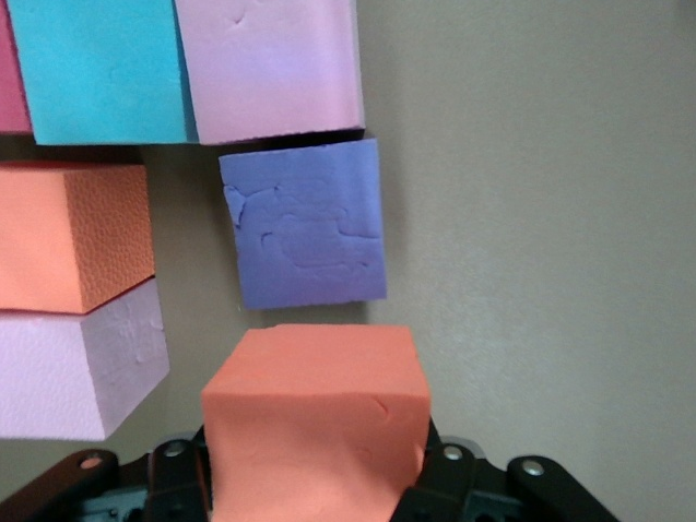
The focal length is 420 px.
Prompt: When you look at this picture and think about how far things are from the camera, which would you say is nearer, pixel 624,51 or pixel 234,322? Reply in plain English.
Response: pixel 624,51

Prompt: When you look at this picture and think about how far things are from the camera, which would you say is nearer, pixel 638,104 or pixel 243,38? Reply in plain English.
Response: pixel 243,38

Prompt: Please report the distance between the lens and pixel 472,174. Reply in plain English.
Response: It's roughly 20.7 centimeters from the lens.

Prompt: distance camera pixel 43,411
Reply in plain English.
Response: It's roughly 18.3 centimeters from the lens.

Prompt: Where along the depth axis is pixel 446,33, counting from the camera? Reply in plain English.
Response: About 19.1 centimeters.

